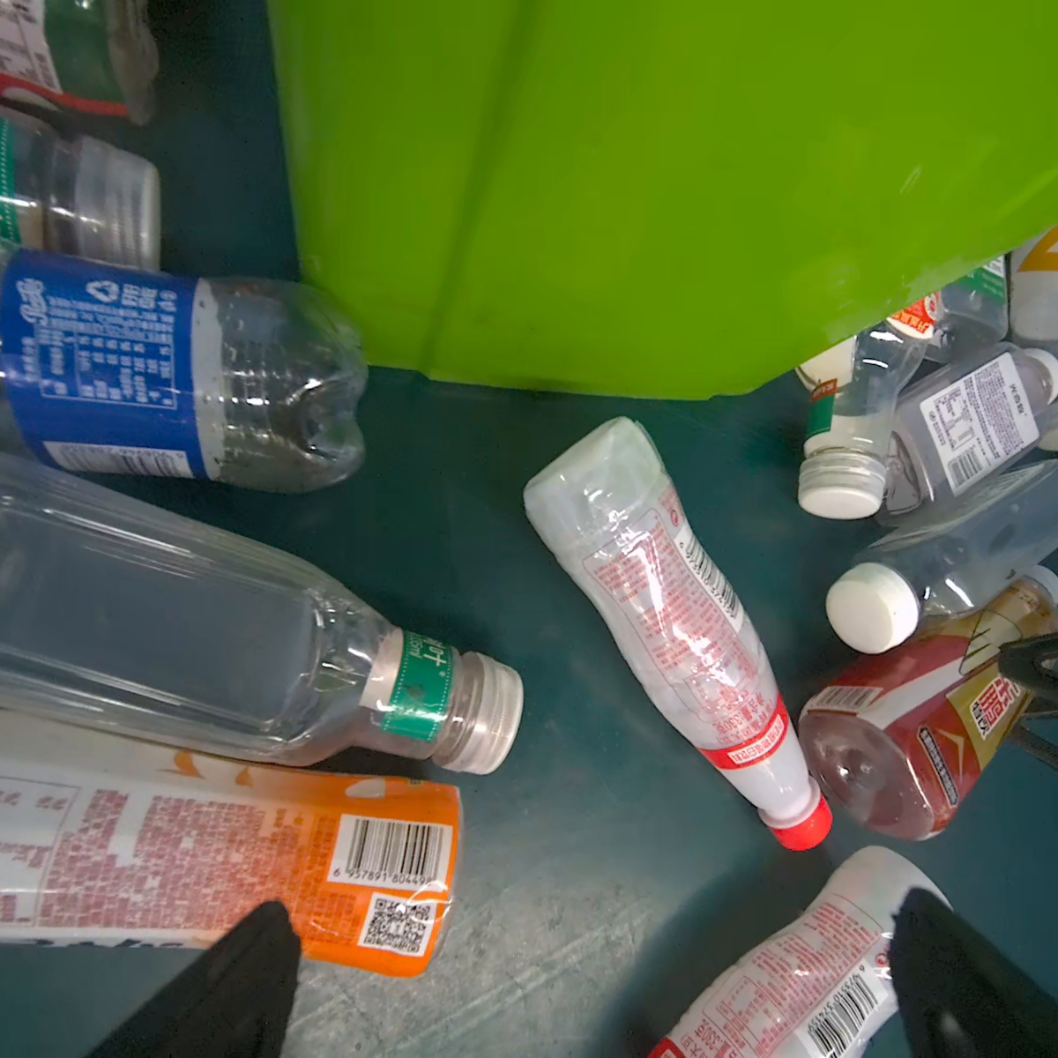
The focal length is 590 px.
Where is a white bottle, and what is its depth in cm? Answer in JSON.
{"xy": [604, 509], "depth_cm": 21.0}
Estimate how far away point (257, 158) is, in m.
0.227
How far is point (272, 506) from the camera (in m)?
0.219
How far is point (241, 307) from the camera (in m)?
0.170
